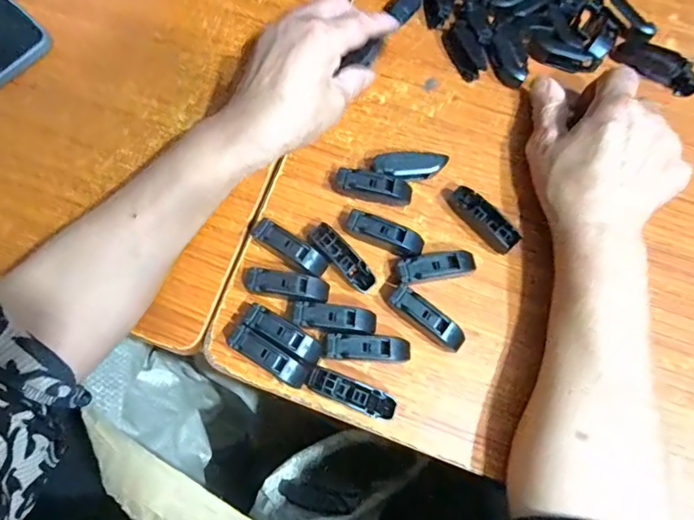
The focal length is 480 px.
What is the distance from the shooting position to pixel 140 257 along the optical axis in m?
0.29

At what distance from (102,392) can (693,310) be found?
436 mm

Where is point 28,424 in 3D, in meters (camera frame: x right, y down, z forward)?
(-0.183, 0.094, 0.258)

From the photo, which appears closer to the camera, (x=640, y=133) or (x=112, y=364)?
(x=640, y=133)

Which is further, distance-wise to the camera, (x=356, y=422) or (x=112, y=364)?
(x=112, y=364)

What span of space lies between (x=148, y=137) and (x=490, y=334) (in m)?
0.29

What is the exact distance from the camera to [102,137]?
35.4 centimetres

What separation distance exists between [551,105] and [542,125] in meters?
0.02

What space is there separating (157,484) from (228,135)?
9.45 inches

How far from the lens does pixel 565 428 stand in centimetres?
28.9

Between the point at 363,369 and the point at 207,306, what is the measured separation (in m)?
0.11

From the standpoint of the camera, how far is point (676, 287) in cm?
37.1

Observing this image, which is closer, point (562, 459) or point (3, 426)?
point (3, 426)

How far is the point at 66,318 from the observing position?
26.6 centimetres

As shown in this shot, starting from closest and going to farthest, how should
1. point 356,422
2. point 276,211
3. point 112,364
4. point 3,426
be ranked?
point 3,426 → point 356,422 → point 276,211 → point 112,364

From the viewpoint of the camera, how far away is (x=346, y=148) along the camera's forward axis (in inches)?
14.54

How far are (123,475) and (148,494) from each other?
0.02 meters

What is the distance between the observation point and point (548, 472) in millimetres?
285

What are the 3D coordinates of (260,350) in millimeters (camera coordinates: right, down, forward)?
(-57, 58, 305)

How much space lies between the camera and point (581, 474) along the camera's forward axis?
0.912ft

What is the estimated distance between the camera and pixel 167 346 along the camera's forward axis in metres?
0.32

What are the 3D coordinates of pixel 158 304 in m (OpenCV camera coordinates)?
(-0.131, 0.030, 0.319)

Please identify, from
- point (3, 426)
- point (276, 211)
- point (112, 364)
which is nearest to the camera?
point (3, 426)
